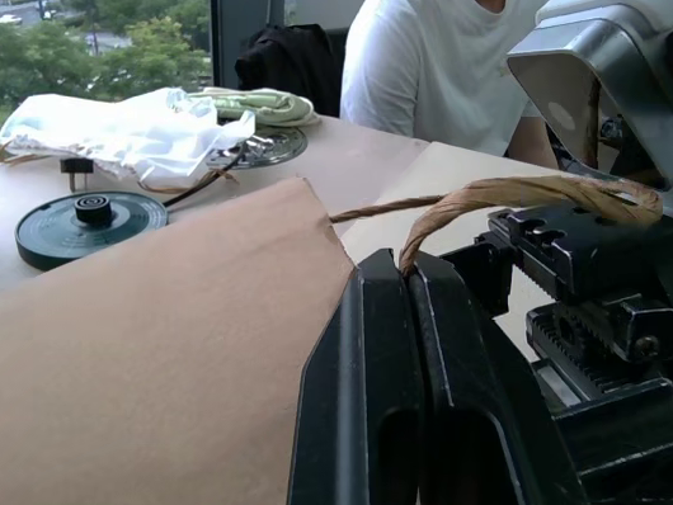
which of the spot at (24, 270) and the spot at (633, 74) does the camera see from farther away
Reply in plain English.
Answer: Of the spot at (24, 270) and the spot at (633, 74), the more distant from the viewpoint is the spot at (24, 270).
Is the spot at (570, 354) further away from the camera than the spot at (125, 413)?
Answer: Yes.
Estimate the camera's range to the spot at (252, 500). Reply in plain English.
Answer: The image puts the spot at (252, 500) at a depth of 81 millimeters.
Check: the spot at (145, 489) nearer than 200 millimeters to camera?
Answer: Yes.
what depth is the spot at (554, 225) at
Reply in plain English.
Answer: Measured from the camera, the spot at (554, 225) is 123 millimeters away.
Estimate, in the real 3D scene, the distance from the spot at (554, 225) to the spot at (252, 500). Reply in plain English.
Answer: Measured point to point, the spot at (554, 225) and the spot at (252, 500) are 93 millimeters apart.
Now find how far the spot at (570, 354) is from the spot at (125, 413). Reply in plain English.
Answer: The estimated distance from the spot at (570, 354) to the spot at (125, 413) is 118 millimeters.
